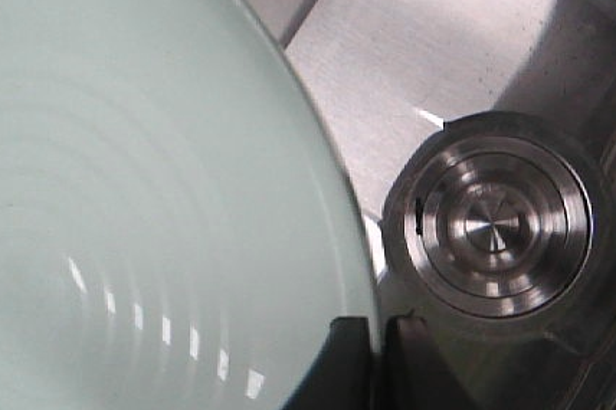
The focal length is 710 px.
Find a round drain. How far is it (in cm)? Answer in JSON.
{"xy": [491, 206], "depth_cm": 42.6}
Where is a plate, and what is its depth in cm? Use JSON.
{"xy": [143, 246], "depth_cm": 14.7}
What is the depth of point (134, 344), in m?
0.15
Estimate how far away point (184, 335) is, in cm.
14.6
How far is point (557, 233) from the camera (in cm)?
41.5
